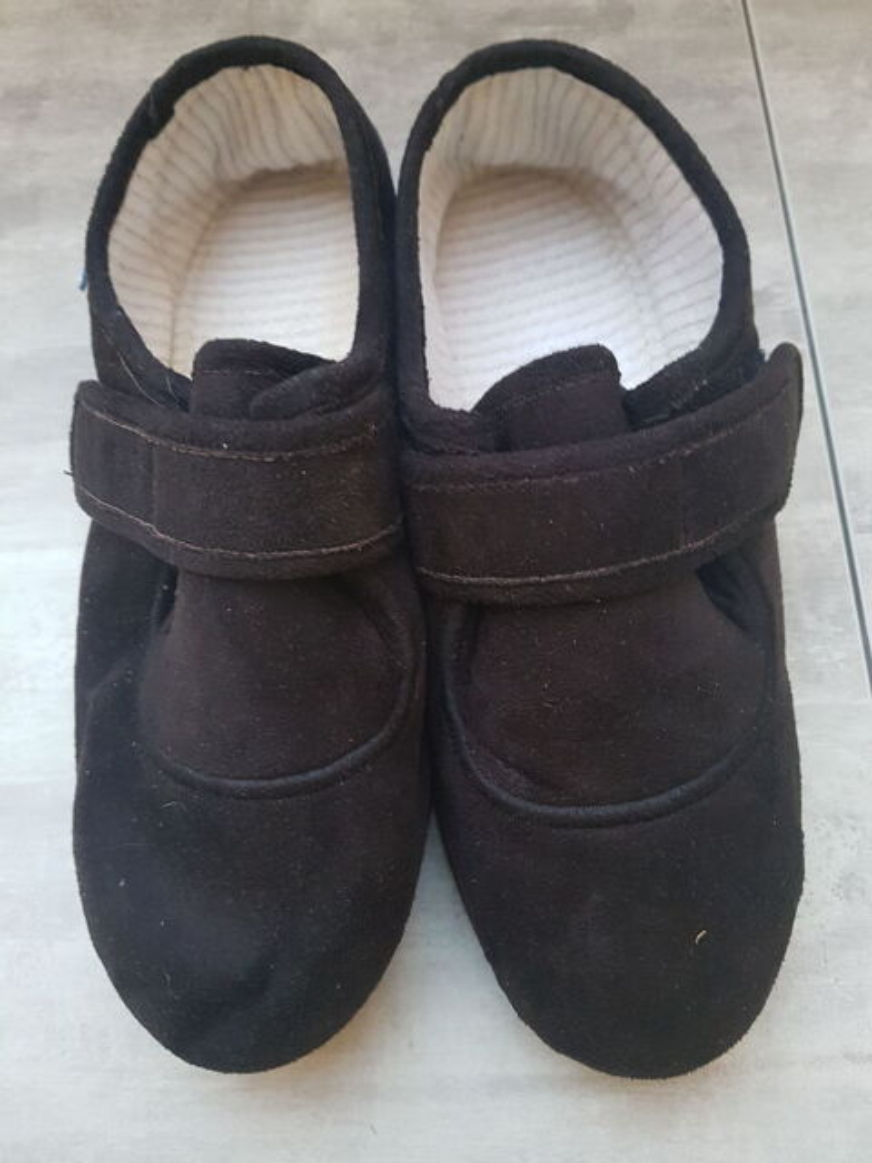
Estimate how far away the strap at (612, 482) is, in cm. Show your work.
Edge pixels: (415, 552), (798, 442)
Real size ≈ 10.0 cm
Size in pixels = √((798 − 415)² + (552 − 442)²) = 398 px
Focal length ≈ 870 px
Depth = focal length × real size ÷ size in pixels = 870 × 10.0 ÷ 398 = 21.9 cm
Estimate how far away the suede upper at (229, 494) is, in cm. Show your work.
Edge pixels: (248, 38), (248, 1072)
Real size ≈ 27.2 cm
Size in pixels = 1072 − 38 = 1034 px
Depth = focal length × real size ÷ size in pixels = 870 × 27.2 ÷ 1034 = 22.9 cm
